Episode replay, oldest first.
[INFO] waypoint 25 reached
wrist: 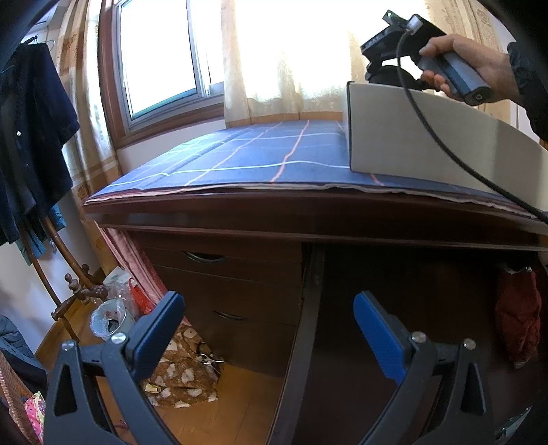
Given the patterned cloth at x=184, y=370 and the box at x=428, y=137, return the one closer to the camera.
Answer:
the box
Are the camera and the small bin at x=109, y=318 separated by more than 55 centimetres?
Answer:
yes
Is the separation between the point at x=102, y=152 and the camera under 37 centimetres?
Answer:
no
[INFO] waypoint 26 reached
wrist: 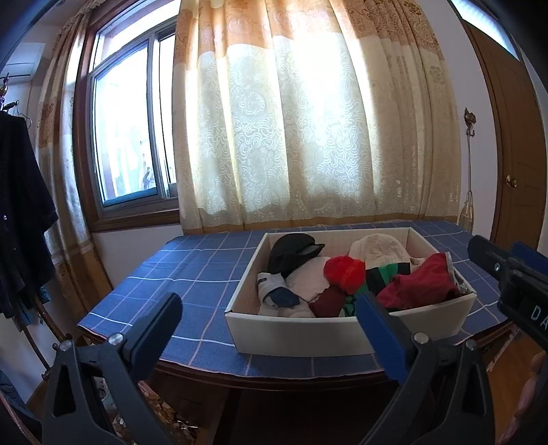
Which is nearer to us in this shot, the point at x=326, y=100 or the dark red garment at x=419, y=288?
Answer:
the dark red garment at x=419, y=288
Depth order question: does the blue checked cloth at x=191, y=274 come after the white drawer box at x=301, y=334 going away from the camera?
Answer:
yes
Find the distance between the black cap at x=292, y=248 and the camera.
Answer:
about 38.5 centimetres
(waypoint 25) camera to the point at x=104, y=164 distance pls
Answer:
about 85.1 centimetres
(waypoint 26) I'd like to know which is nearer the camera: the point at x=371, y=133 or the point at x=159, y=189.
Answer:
the point at x=371, y=133
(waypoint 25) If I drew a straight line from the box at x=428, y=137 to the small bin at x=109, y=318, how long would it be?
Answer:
about 112.8 centimetres
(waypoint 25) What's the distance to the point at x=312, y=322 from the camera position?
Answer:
about 14.4 centimetres
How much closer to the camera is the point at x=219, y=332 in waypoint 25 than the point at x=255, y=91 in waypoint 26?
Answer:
9.1 centimetres
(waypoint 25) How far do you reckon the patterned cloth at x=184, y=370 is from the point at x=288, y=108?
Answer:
about 96.3 centimetres
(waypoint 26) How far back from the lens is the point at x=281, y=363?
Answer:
about 25.1 centimetres
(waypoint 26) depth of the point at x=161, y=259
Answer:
about 61.3 centimetres
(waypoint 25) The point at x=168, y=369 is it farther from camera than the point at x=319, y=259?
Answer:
yes
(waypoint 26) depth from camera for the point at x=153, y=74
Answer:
about 65.6 centimetres
